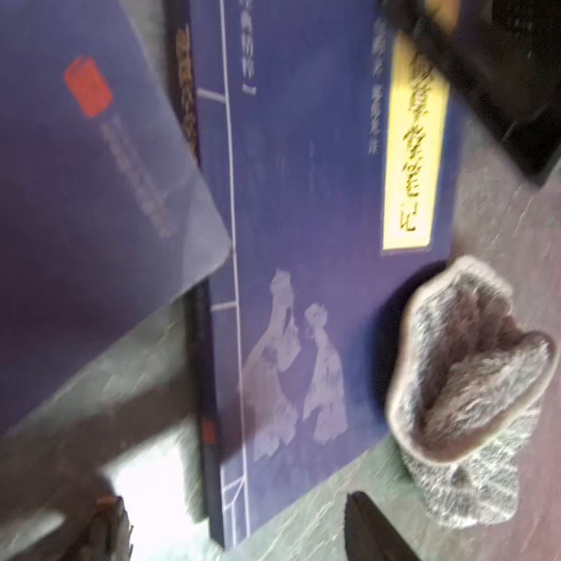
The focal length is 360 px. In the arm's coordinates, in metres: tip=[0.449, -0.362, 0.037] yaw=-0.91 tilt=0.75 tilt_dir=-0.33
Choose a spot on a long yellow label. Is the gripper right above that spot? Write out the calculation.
Long yellow label: pixel (419, 91)
Going straight down, the gripper lands at: (193, 476)
Error right in the picture ≈ 0.095 m
Error up in the picture ≈ 0.125 m
Picture right, in the arm's axes = (cos(yaw), sin(yaw)) = (cos(-0.91), sin(-0.91)) = (0.614, -0.790)
Picture up, in the arm's axes = (-sin(yaw), cos(yaw)) = (0.790, 0.614)
Move = error right * picture right + error up * picture up = 0.095 * (0.614, -0.790) + 0.125 * (0.790, 0.614) = (0.157, 0.002) m
Goal = tip + move = (0.449, -0.362) + (0.157, 0.002) = (0.606, -0.360) m
Distance to move = sqrt(0.157^2 + 0.002^2) = 0.157 m
Lined up (within 0.02 m)? 0.157 >= 0.02, so no
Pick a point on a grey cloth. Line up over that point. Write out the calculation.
Grey cloth: pixel (473, 374)
Going straight down, the gripper lands at: (193, 476)
Error right in the picture ≈ 0.123 m
Error up in the picture ≈ 0.016 m
Picture right, in the arm's axes = (cos(yaw), sin(yaw)) = (cos(-0.91), sin(-0.91)) = (0.614, -0.790)
Picture up, in the arm's axes = (-sin(yaw), cos(yaw)) = (0.790, 0.614)
Move = error right * picture right + error up * picture up = 0.123 * (0.614, -0.790) + 0.016 * (0.790, 0.614) = (0.088, -0.087) m
Goal = tip + move = (0.449, -0.362) + (0.088, -0.087) = (0.537, -0.449) m
Distance to move = sqrt(0.088^2 + (-0.087)^2) = 0.124 m
Lined up already (within 0.02 m)? 0.124 >= 0.02, so no
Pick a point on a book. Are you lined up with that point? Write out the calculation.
Book: pixel (318, 113)
Going straight down, the gripper lands at: (193, 476)
Error right in the picture ≈ 0.042 m
Error up in the picture ≈ 0.106 m
Picture right, in the arm's axes = (cos(yaw), sin(yaw)) = (cos(-0.91), sin(-0.91)) = (0.614, -0.790)
Picture up, in the arm's axes = (-sin(yaw), cos(yaw)) = (0.790, 0.614)
Move = error right * picture right + error up * picture up = 0.042 * (0.614, -0.790) + 0.106 * (0.790, 0.614) = (0.110, 0.032) m
Goal = tip + move = (0.449, -0.362) + (0.110, 0.032) = (0.559, -0.330) m
Distance to move = sqrt(0.110^2 + 0.032^2) = 0.115 m
Lined up (within 0.02 m)? 0.115 >= 0.02, so no
